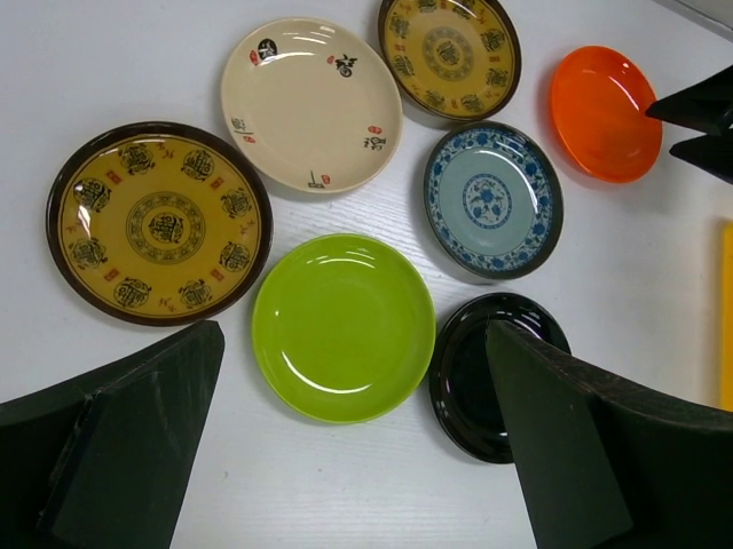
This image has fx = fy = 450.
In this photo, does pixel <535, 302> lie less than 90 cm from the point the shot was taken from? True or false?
true
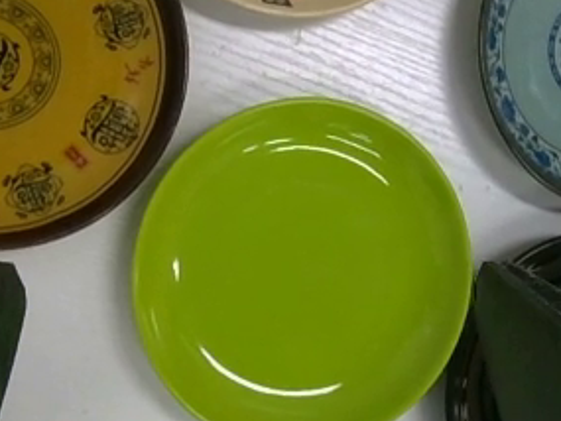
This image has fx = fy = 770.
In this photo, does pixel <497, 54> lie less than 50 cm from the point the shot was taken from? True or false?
true
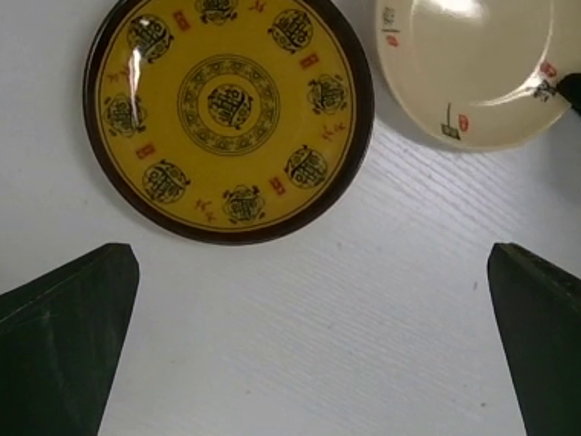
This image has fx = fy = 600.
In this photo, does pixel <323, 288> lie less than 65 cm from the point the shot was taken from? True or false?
true
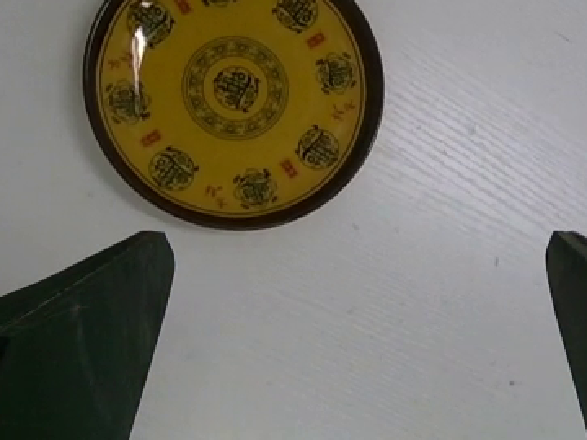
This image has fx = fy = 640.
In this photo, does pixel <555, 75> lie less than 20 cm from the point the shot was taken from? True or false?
false
